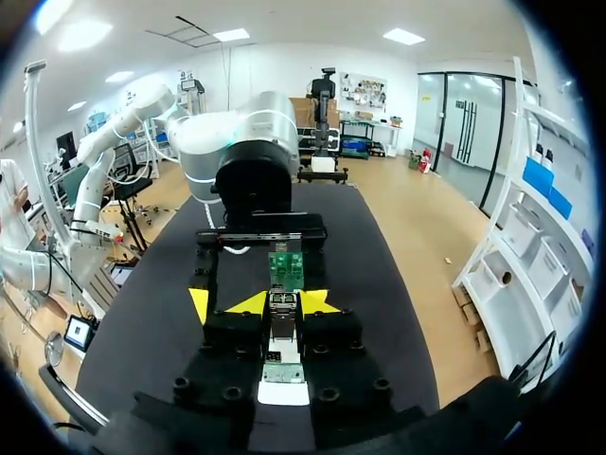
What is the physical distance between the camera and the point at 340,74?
298.7 cm

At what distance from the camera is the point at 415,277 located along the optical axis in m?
1.26

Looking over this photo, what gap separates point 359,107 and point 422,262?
10.814 ft

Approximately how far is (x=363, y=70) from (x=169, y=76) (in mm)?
4007

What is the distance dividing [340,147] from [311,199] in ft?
10.50

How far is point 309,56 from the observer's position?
2778 millimetres

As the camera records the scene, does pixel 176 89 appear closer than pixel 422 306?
No

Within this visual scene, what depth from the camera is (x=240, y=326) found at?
0.08m

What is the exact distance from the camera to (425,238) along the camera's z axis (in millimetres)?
1628

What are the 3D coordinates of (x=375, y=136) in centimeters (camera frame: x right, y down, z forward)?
(180.9, -177.6, 371.0)

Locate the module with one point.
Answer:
[282, 332]

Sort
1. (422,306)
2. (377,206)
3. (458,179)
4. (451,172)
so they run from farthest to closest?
1. (451,172)
2. (458,179)
3. (377,206)
4. (422,306)

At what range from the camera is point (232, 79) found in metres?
2.99

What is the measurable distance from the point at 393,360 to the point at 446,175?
4.27 meters

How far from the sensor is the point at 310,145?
3.17 metres

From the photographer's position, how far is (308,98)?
9.926 feet

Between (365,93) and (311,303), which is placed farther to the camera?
(365,93)

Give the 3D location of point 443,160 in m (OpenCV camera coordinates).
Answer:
(3.214, -1.256, 3.140)

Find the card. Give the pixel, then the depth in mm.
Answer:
(284, 268), 286 mm
